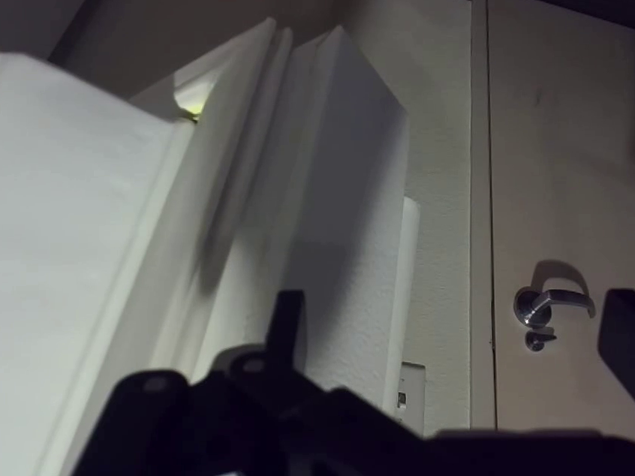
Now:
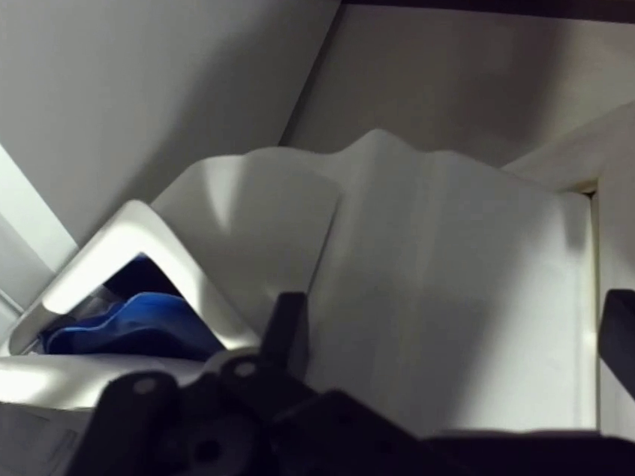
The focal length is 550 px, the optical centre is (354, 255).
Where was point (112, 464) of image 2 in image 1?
on the gripper
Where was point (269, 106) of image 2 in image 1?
[37, 8]
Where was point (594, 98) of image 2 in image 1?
[396, 58]
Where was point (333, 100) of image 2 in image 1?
[128, 15]
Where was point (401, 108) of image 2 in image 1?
[204, 37]
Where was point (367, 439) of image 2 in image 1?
on the gripper
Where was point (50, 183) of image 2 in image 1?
out of view
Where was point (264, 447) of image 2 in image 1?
on the gripper
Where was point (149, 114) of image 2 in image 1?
out of view
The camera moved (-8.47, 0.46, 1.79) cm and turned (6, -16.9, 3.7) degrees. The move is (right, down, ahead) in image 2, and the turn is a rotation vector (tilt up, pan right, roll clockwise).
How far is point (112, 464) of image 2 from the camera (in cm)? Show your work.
Match in image 1: it moves with the camera, so can't triangulate
Depth: about 8.7 cm
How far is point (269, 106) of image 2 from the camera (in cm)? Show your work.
Match in image 1: (37, 8)
Lens distortion: small
With the camera's turn undone = (37, 8) rotated by (-6, 16.9, -3.7) degrees = (223, 110)
Shift in x = 223 - 269 = -46 px
Pixels from centre = 223 - 354 = -131 px
Depth = (focal length * move right - pixels from centre * move ahead) / shift = (550 * (-8.47) - (-131) * 1.79) / (-46) = (-4658.5 - (-234.49)) / (-46) = -4424.01 / (-46) = 96.2 cm
